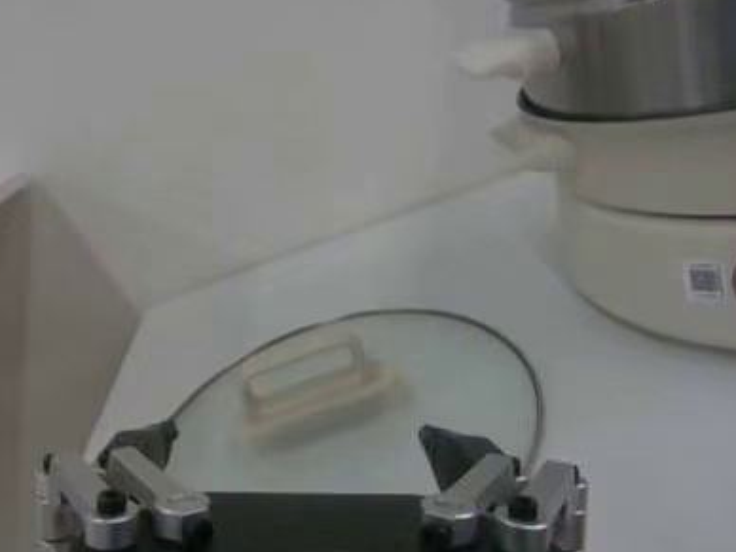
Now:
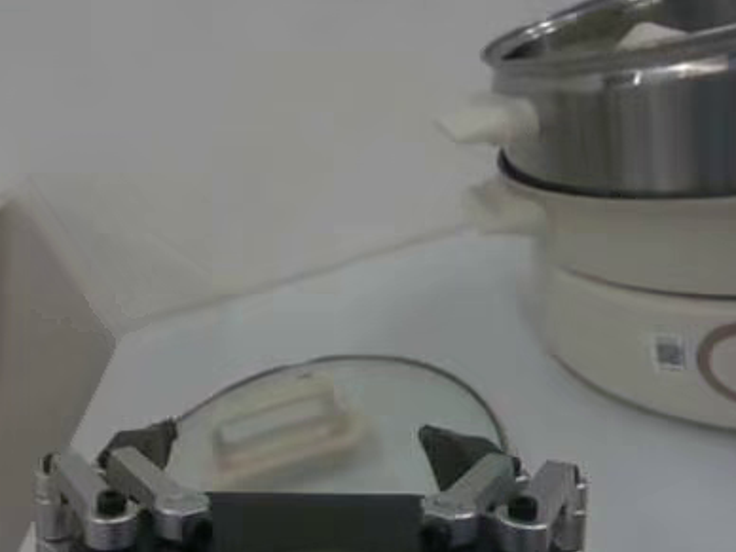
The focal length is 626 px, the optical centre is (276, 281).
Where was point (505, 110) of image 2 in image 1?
[523, 42]
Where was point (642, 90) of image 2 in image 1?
[665, 2]
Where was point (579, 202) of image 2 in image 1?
[603, 129]
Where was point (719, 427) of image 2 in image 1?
out of view
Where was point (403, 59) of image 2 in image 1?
[415, 11]
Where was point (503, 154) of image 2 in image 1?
[523, 90]
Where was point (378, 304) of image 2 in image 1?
[402, 260]
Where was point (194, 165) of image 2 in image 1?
[210, 134]
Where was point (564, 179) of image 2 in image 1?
[586, 108]
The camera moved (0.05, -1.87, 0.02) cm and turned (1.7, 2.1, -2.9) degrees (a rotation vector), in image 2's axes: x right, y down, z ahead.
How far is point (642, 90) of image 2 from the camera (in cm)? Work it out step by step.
Match in image 1: (665, 2)
Lens distortion: small
Corrected for the turn = (665, 2) rotated by (-1.7, -2.1, 2.9) degrees = (642, 48)
Shift in y = 48 - 90 = -42 px
Pixels from centre = 48 - 281 = -233 px
Depth = (focal length * move down - pixels from centre * move ahead) / shift = (626 * (-1.87) - (-233) * 0.02) / (-42) = (-1170.62 - (-4.66)) / (-42) = -1165.96 / (-42) = 27.8 cm
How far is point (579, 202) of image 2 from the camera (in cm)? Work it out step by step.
Match in image 1: (603, 129)
Lens distortion: small
Corrected for the turn = (603, 129) rotated by (-1.7, -2.1, 2.9) degrees = (579, 167)
Shift in y = 167 - 202 = -35 px
Pixels from centre = 167 - 281 = -114 px
Depth = (focal length * move down - pixels from centre * move ahead) / shift = (626 * (-1.87) - (-114) * 0.02) / (-35) = (-1170.62 - (-2.28)) / (-35) = -1168.34 / (-35) = 33.4 cm
